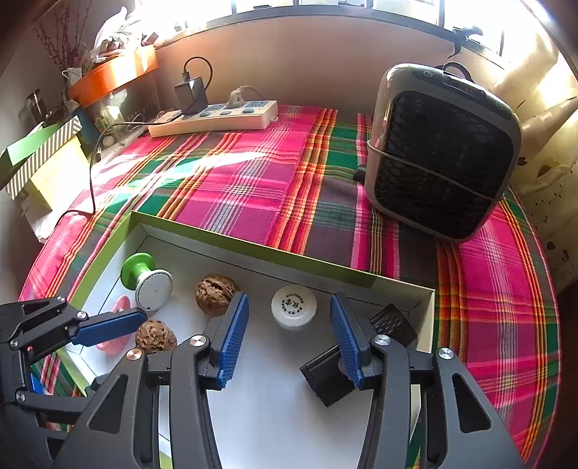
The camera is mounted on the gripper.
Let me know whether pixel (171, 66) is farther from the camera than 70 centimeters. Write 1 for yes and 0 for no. 0
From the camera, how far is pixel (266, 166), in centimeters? Roughly 24.1 centimeters.
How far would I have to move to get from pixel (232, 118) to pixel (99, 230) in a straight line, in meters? About 0.249 meters.
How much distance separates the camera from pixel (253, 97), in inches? Roughly 14.0 inches from the viewpoint.
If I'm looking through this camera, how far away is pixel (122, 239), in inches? It's roughly 6.2 inches from the lens.
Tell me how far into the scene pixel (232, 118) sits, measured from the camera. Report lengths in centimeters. Approximately 29.8 centimeters.
